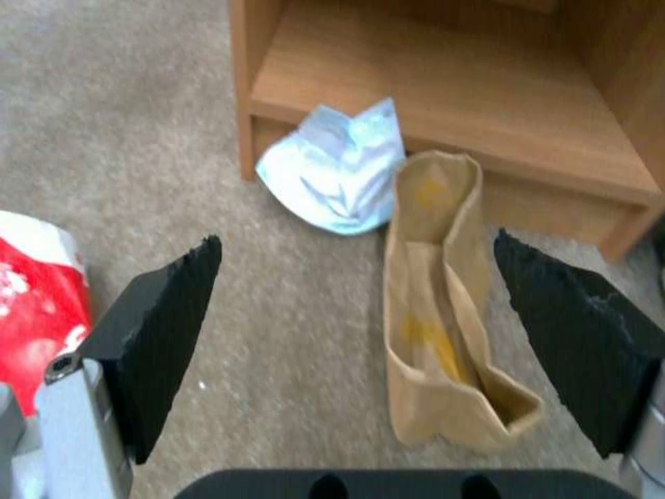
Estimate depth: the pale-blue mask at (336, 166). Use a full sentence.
The range from the camera to the pale-blue mask at (336, 166) is 30.7 cm.
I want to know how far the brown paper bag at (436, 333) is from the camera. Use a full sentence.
The distance from the camera to the brown paper bag at (436, 333) comes out to 26.8 cm.
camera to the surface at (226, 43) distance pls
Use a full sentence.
The camera is separated from the surface at (226, 43) by 47.9 cm.
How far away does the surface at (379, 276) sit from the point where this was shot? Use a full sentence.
The surface at (379, 276) lies at roughly 31.3 cm from the camera.
